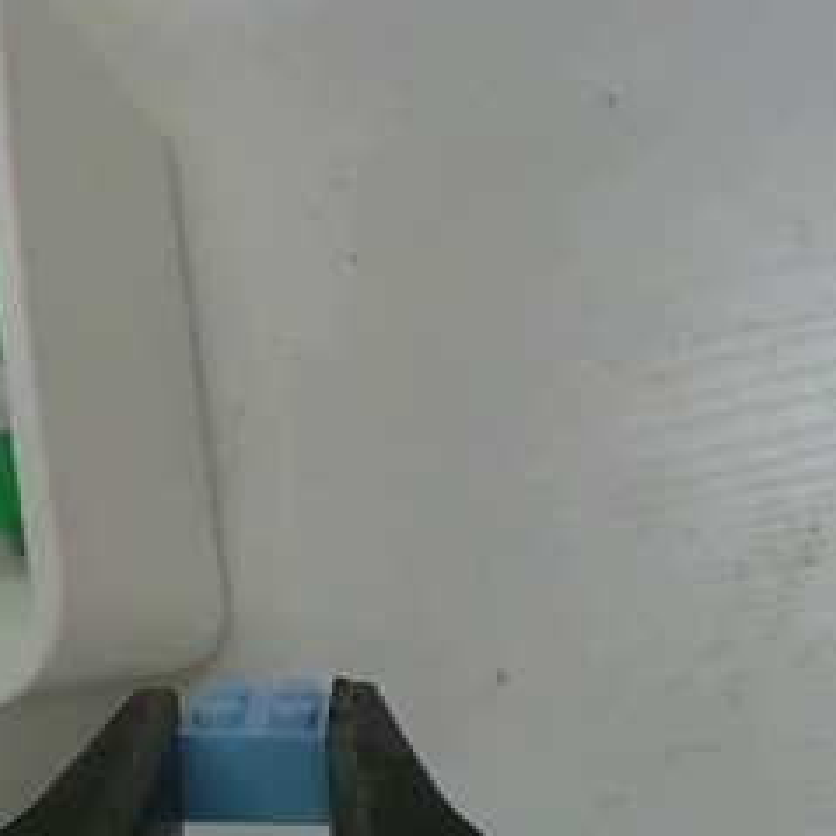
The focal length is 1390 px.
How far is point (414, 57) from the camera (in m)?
0.291
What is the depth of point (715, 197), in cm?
26.6
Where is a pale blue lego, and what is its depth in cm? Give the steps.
Position in the image: (260, 750)
Edge pixels: (250, 688), (254, 825)
Span in pixels = √((254 - 250)² + (825 - 688)²) = 137 px
Actual span ≈ 1.5 cm
Distance = focal length × actual span / span in pixels = 1390 × 1.5 / 137 = 15.2 cm
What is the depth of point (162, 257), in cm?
28.8
